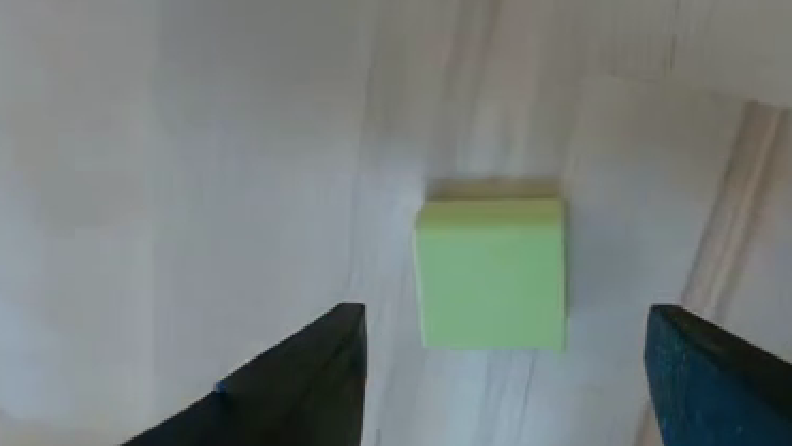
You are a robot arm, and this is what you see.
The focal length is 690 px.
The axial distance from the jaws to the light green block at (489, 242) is 1.4 inches.
